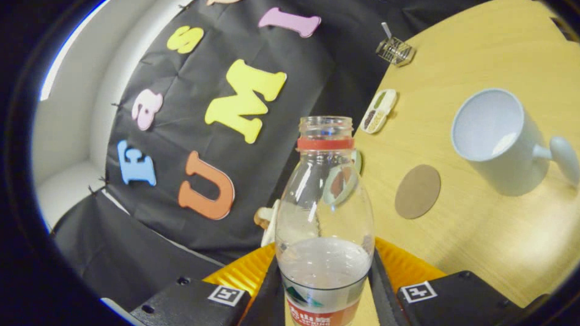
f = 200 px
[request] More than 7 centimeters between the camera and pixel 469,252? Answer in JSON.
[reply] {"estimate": true}
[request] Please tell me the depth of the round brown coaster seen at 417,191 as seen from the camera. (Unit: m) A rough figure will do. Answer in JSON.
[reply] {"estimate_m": 0.27}
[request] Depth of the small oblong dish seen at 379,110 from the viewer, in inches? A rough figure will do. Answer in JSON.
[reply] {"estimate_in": 22}
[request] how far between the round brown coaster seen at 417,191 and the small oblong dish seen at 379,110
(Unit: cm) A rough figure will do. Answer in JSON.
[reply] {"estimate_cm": 39}
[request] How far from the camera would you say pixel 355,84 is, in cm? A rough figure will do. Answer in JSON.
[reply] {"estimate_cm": 75}
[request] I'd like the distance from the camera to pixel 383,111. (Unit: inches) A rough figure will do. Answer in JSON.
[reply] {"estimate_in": 21}
